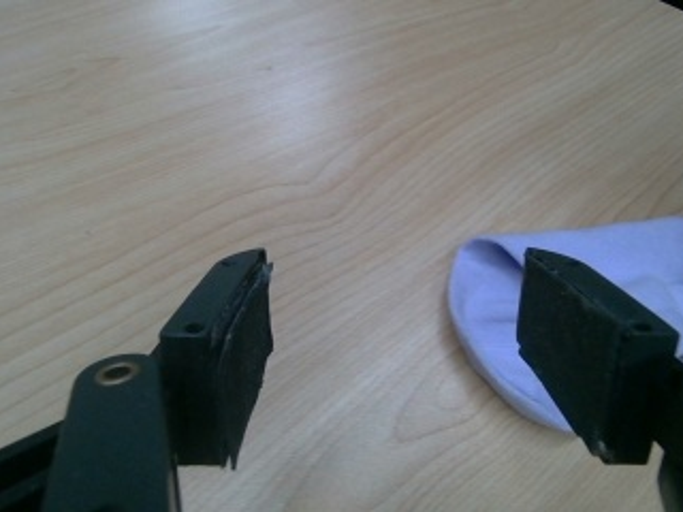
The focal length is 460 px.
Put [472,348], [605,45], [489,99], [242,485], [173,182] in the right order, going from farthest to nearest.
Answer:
[605,45] > [489,99] > [173,182] > [472,348] > [242,485]

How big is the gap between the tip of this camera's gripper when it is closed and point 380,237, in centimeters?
9.9

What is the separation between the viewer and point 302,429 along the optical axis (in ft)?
0.53

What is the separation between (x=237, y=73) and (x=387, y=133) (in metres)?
0.10

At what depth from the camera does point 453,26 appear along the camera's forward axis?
327 mm

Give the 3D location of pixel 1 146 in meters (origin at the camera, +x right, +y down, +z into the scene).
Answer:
(-0.175, -0.057, 0.239)

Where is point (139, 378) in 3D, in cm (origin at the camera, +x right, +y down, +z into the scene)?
(-2.9, 1.8, 6.7)

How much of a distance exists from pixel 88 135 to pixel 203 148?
0.06m

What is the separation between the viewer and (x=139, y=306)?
187mm

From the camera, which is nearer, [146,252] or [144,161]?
[146,252]

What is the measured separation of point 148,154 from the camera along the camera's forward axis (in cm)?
23.8

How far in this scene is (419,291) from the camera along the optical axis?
0.639 ft

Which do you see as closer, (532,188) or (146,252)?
(146,252)

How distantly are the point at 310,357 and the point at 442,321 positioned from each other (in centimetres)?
5.5

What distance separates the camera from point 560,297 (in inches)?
3.35

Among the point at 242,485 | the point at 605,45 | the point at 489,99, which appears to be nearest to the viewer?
the point at 242,485

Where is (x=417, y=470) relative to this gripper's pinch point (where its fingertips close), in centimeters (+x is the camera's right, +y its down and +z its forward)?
(1.4, 6.4, 4.0)

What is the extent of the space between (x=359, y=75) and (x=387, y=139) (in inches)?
2.42

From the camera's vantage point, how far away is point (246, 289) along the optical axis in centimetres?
8.8

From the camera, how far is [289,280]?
0.20m

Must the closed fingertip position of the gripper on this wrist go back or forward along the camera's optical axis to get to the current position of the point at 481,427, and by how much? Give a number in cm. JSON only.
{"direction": "forward", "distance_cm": 4.9}

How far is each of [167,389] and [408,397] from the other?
0.11m

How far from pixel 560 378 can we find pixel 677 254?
0.518 feet

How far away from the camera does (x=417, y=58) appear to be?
0.30 metres

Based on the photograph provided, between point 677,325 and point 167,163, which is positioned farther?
point 167,163

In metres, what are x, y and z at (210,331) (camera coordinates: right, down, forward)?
(-0.020, 0.012, 0.071)

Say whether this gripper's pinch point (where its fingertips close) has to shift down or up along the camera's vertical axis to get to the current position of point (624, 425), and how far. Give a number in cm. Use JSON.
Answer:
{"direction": "down", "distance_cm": 1.9}
